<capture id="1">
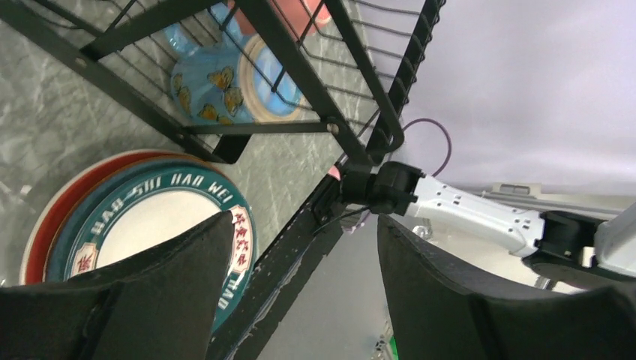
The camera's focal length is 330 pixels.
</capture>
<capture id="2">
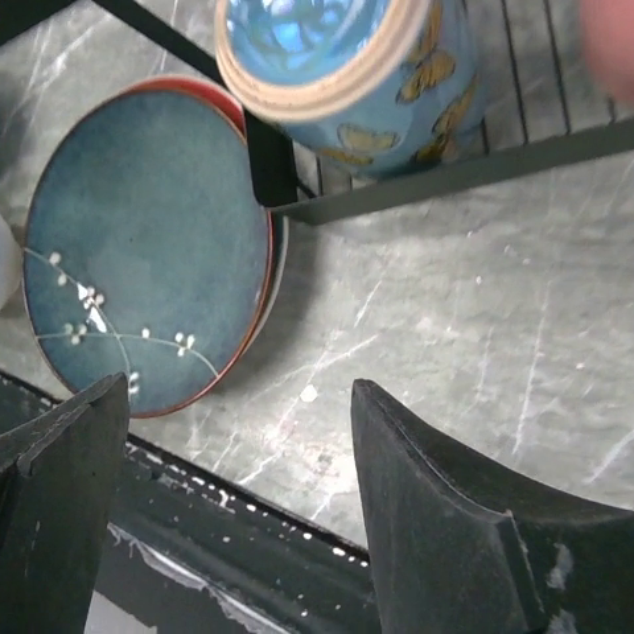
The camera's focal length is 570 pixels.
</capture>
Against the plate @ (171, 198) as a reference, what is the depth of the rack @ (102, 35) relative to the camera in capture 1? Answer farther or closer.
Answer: closer
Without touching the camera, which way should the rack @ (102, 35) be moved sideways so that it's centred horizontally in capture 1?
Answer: right
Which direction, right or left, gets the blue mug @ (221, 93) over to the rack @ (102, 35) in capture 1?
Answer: left
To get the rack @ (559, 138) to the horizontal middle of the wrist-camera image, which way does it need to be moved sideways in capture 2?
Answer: left
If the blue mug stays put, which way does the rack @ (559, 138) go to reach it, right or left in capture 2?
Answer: left
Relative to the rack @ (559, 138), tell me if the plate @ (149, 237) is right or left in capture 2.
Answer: left
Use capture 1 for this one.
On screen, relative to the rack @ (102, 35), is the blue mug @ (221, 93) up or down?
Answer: down
